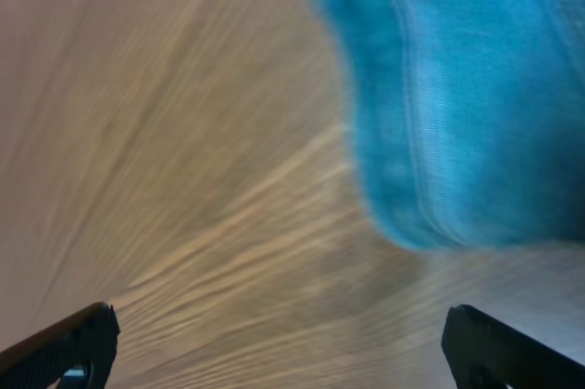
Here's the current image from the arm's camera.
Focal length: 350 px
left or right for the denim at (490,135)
Right.

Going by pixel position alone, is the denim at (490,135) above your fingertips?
Yes.

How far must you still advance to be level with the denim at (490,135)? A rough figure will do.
3 inches.

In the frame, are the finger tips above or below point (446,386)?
Above.

